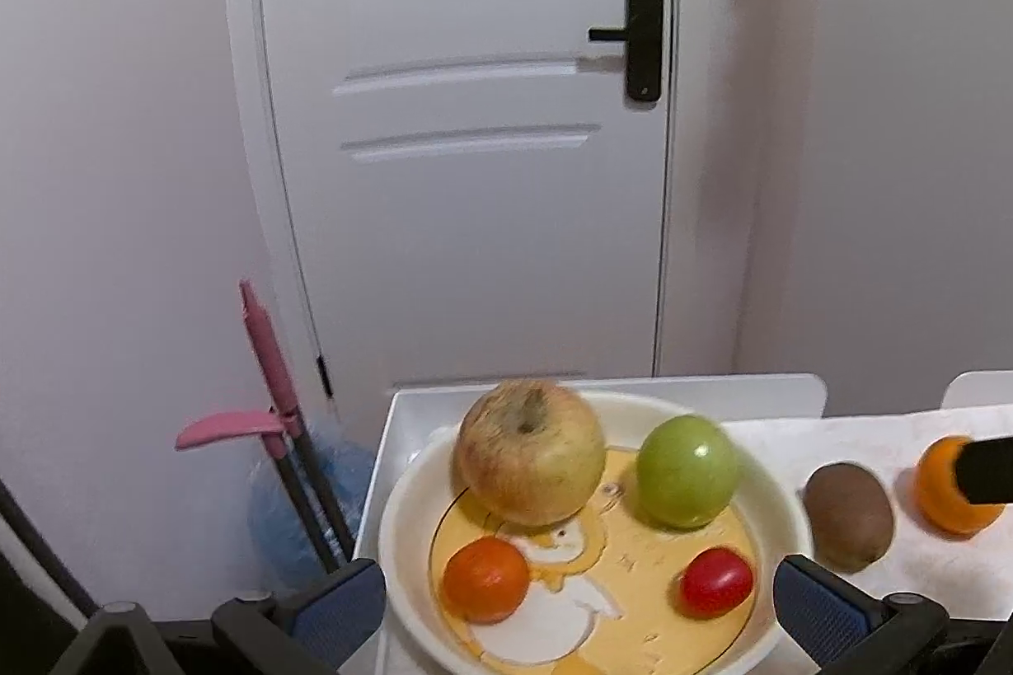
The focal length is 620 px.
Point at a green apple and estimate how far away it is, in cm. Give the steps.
Location: (686, 461)
Opposite edges: (661, 523), (711, 422)
Apparent size = √((711 − 661)² + (523 − 422)²) = 113 px
Physical size ≈ 5.7 cm
Depth = focal length × physical size / apparent size = 620 × 5.7 / 113 = 31.3 cm
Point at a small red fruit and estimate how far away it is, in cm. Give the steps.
Location: (718, 579)
Opposite edges: (686, 612), (742, 556)
Apparent size = √((742 − 686)² + (612 − 556)²) = 79 px
Physical size ≈ 3.6 cm
Depth = focal length × physical size / apparent size = 620 × 3.6 / 79 = 28.3 cm
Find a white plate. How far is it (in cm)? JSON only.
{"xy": [424, 494], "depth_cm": 31.1}
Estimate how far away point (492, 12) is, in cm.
92.1
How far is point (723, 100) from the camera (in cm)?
105.0
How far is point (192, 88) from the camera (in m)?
0.766
